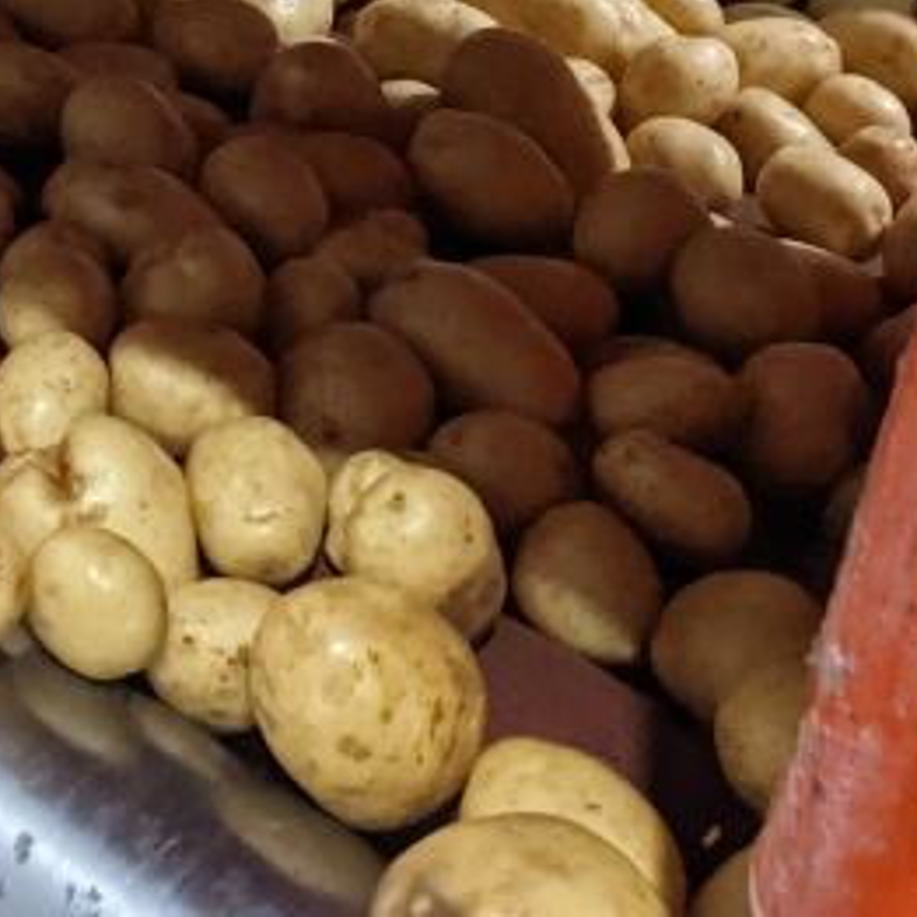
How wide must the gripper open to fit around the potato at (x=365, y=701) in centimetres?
The potato at (x=365, y=701): about 6.9 cm.
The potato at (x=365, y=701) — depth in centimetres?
The camera is 93.1 cm from the potato at (x=365, y=701).
